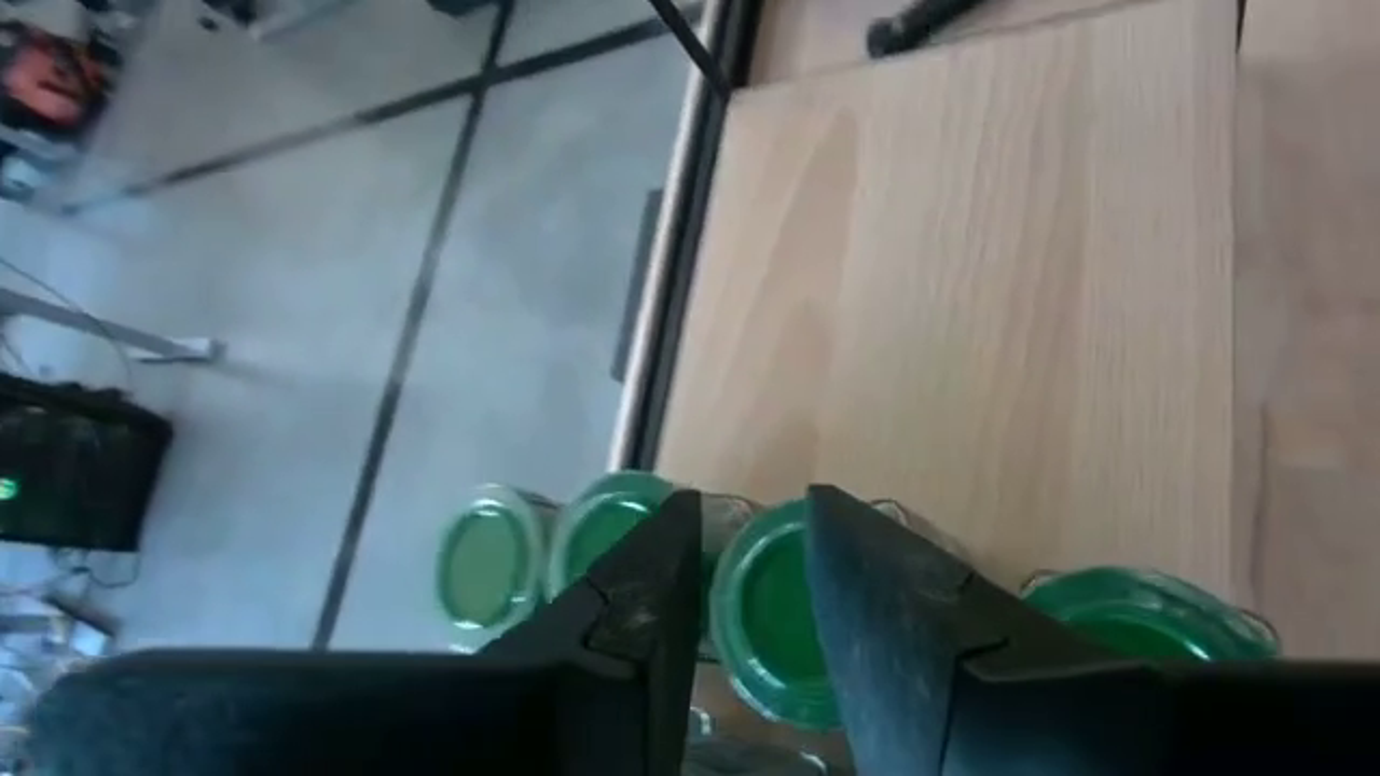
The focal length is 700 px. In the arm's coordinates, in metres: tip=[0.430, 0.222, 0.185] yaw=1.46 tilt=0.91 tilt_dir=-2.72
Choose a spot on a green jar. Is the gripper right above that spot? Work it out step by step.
Green jar: pixel (764, 634)
Where the gripper would land: (971, 599)
Offset right in the image ≈ -0.016 m
Offset up in the image ≈ -0.016 m
Image right, in the arm's axes = (cos(yaw), sin(yaw)) = (cos(1.46), sin(1.46)) = (0.111, 0.994)
Image up, in the arm's axes = (-sin(yaw), cos(yaw)) = (-0.994, 0.111)
Move = offset right × image right + offset up × image up = -0.016 × (0.111, 0.994) + (-0.016) × (-0.994, 0.111) = (0.014, -0.018) m
New position = tip + move = (0.430, 0.222) + (0.014, -0.018) = (0.444, 0.204) m
Length of the move = √(0.014² + (-0.018)²) = 0.023 m
Lined up (within 0.02 m)? 0.023 ≥ 0.02, so no
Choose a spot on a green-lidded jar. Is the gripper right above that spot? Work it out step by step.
Green-lidded jar: pixel (490, 561)
Where the gripper would land: (971, 599)
Offset right in the image ≈ -0.092 m
Offset up in the image ≈ 0.005 m
Image right, in the arm's axes = (cos(yaw), sin(yaw)) = (cos(1.46), sin(1.46)) = (0.111, 0.994)
Image up, in the arm's axes = (-sin(yaw), cos(yaw)) = (-0.994, 0.111)
Move = offset right × image right + offset up × image up = -0.092 × (0.111, 0.994) + 0.005 × (-0.994, 0.111) = (-0.015, -0.091) m
New position = tip + move = (0.430, 0.222) + (-0.015, -0.091) = (0.415, 0.131) m
Length of the move = √((-0.015)² + (-0.091)²) = 0.092 m
Lined up (within 0.02 m)? 0.092 ≥ 0.02, so no
